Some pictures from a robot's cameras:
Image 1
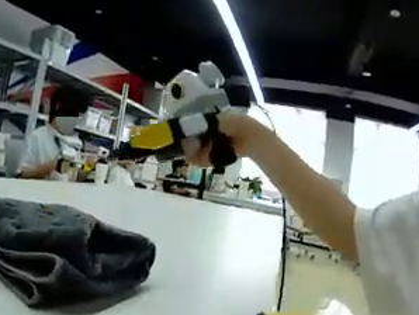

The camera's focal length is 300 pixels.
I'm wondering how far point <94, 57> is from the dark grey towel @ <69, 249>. Approximately 15.0 feet.
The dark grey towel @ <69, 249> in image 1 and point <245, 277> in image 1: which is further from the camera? point <245, 277> in image 1
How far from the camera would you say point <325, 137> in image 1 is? About 20.4 feet from the camera.
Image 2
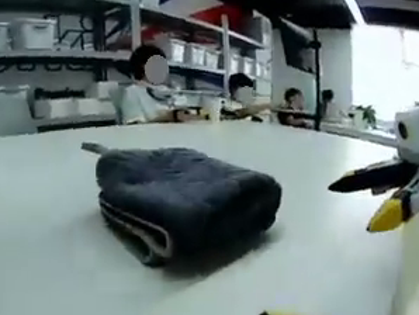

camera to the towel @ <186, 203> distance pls Maybe 0.8 feet.
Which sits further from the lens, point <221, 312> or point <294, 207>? I think point <294, 207>.
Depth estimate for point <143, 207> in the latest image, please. Looks like 0.9 feet.
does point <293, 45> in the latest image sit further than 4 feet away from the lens Yes
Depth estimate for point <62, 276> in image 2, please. About 0.7 feet from the camera.
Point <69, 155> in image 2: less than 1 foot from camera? No
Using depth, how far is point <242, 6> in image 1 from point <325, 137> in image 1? Approximately 12.3 feet.
